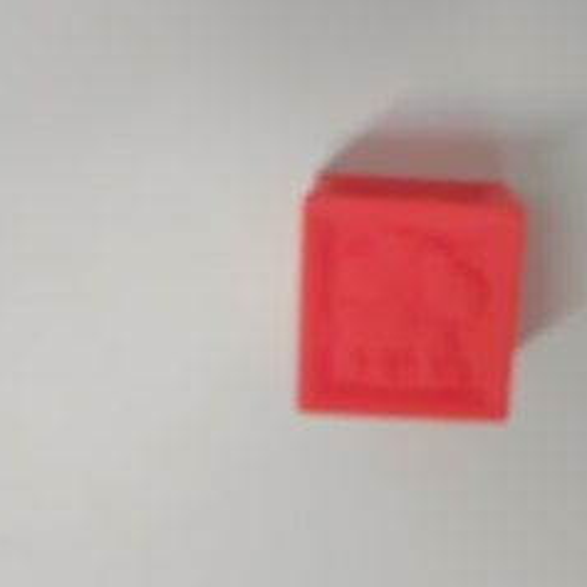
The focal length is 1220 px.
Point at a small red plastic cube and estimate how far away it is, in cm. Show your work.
Location: (409, 258)
Endpoints: (306, 293), (519, 304)
Size in pixels = sqrt((519 - 306)^2 + (304 - 293)^2) = 213 px
Real size ≈ 5.4 cm
Depth = focal length * real size / size in pixels = 1220 * 5.4 / 213 = 30.9 cm
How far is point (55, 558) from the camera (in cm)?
37.7
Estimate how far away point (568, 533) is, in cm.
37.5
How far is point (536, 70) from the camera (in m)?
0.34
